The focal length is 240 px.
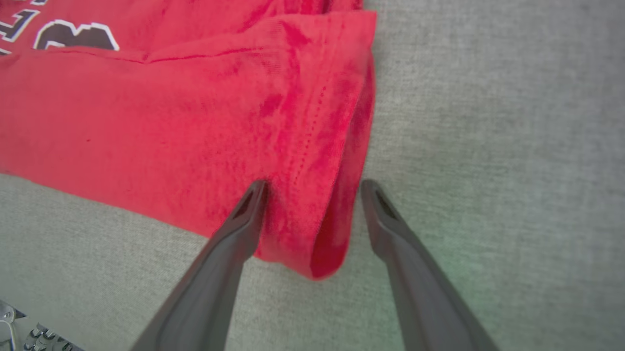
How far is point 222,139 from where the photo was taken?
0.109 m

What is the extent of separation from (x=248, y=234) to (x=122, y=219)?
94 mm

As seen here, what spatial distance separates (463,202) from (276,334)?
10.0 cm

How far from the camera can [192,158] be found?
0.112 meters

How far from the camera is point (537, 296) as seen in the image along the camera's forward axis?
0.277 ft

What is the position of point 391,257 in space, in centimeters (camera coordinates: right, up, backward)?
(2.5, -2.7, -7.4)

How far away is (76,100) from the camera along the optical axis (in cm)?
12.7

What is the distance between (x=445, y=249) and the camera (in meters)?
0.091

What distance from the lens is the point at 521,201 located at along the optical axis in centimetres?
8.6

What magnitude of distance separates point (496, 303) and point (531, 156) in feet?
0.189

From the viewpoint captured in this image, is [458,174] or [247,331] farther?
[247,331]

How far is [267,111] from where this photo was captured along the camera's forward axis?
0.103 metres

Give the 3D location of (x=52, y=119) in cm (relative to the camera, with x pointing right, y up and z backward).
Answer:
(-15.4, 3.1, -13.3)

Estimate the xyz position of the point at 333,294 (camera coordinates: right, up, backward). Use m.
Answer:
(0.009, -0.053, -0.102)

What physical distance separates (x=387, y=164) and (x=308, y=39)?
58 mm

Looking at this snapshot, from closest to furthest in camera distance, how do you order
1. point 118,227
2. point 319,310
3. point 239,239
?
point 239,239, point 319,310, point 118,227

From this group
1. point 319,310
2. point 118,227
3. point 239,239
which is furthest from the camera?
point 118,227

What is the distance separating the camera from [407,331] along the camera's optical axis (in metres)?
0.062

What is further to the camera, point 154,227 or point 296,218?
point 154,227

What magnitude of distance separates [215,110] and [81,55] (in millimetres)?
98

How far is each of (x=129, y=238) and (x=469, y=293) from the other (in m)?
0.165

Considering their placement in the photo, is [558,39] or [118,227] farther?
[118,227]

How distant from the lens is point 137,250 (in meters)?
0.125
